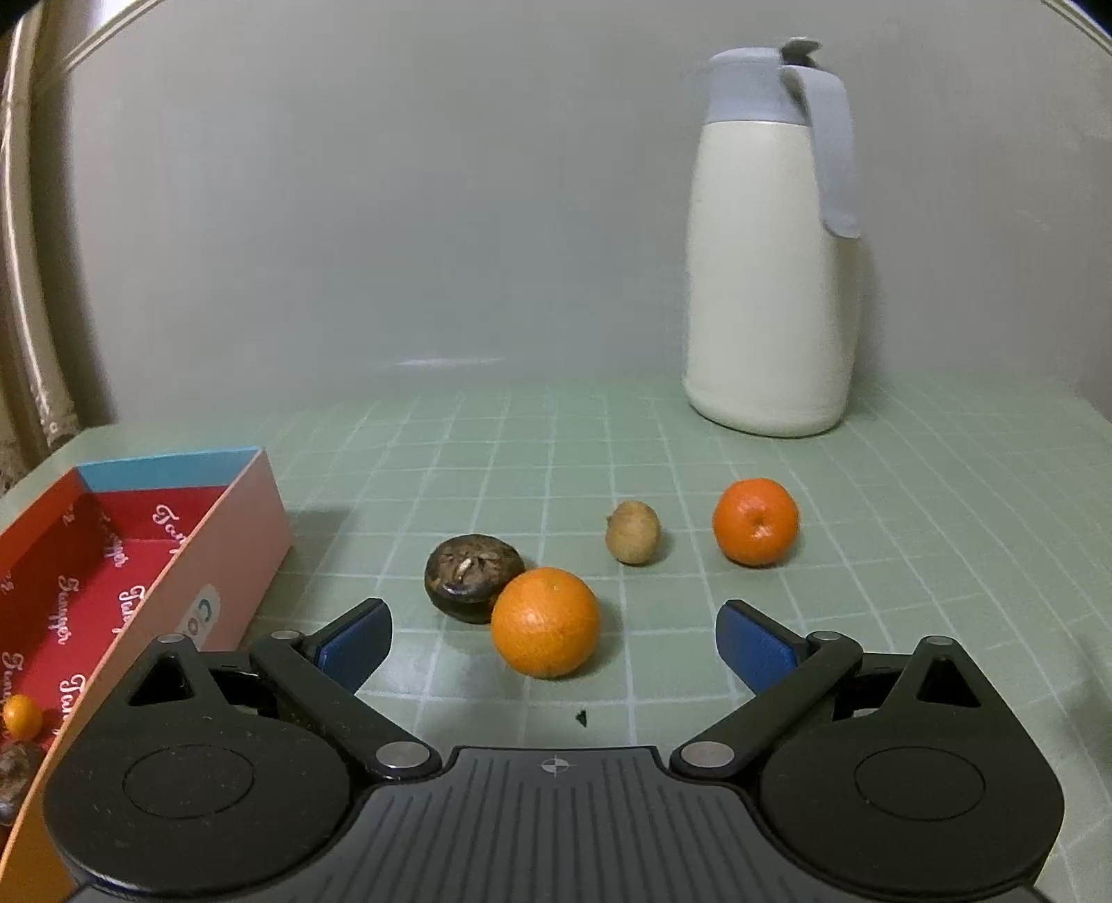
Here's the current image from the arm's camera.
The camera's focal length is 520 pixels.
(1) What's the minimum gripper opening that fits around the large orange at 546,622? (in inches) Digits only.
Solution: 1.4
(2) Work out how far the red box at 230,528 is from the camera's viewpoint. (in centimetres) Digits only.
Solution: 18.5
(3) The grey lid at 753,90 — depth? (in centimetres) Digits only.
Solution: 22.4
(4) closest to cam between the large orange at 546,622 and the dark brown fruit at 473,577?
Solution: large orange
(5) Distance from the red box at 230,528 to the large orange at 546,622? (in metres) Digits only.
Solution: 0.136
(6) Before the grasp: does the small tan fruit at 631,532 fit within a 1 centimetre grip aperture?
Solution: No.
